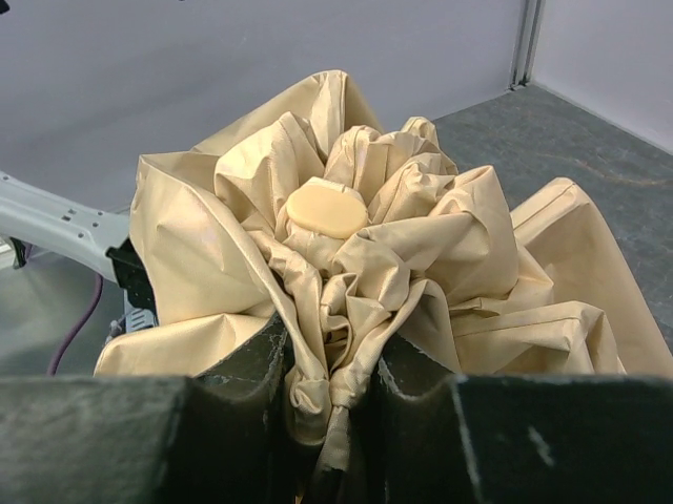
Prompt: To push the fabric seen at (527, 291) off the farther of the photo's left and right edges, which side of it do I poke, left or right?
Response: right

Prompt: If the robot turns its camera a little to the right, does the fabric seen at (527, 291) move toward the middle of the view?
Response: yes

